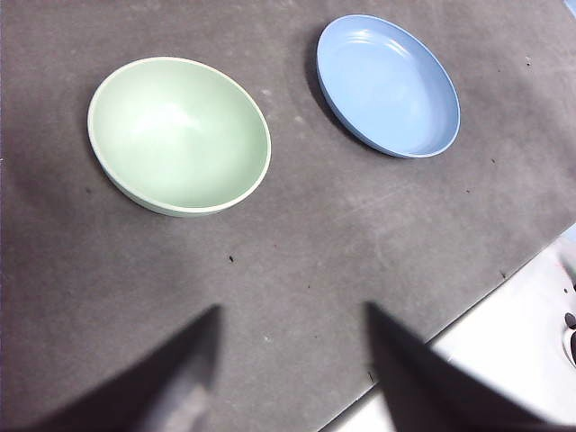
gripper move toward the blue plate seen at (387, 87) = Right: 11.4 centimeters, up: 4.3 centimeters, forward: 42.8 centimeters.
planar gripper move to the green bowl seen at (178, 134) = Left: 10.3 centimeters, up: 1.2 centimeters.
forward gap from the jaw tips along the gripper's axis to the green bowl = 25.9 centimeters.
